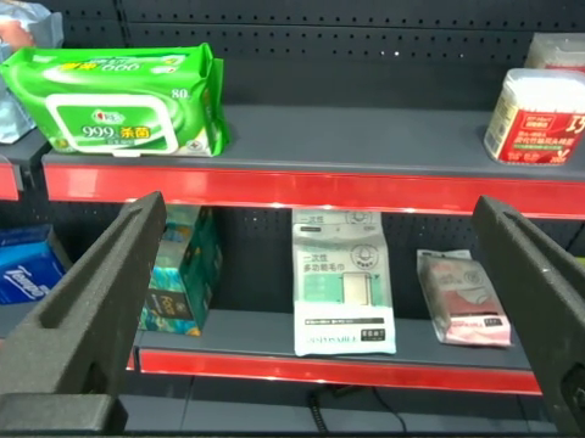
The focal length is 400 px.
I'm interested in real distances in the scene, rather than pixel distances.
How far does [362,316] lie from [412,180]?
0.352 meters

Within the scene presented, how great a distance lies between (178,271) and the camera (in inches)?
23.53

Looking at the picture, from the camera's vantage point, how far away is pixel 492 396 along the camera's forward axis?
1.012 metres

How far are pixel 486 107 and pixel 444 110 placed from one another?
0.195 feet

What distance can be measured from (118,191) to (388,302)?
0.480m

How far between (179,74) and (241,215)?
1.643 ft

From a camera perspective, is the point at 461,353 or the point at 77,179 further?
the point at 461,353

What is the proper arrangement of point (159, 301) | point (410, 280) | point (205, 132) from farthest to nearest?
point (410, 280), point (159, 301), point (205, 132)

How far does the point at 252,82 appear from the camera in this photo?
58.4cm

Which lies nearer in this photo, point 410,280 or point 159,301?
point 159,301

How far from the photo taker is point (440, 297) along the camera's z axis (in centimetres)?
74.7

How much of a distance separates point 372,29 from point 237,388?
855 mm

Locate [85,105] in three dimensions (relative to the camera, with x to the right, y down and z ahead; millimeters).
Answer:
(-194, -107, 373)

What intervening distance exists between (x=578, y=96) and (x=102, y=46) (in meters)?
0.663

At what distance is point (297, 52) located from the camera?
0.637m

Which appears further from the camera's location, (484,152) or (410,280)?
(410,280)

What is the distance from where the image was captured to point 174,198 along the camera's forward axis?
0.430 m

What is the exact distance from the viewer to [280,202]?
1.396ft

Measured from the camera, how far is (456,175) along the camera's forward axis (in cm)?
40.8

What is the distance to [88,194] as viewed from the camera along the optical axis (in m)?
0.438

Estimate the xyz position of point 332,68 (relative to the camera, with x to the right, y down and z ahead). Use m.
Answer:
(0.061, -0.233, 0.620)

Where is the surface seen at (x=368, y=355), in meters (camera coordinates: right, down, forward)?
(0.131, 0.236, 0.683)

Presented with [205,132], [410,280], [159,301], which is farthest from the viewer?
[410,280]
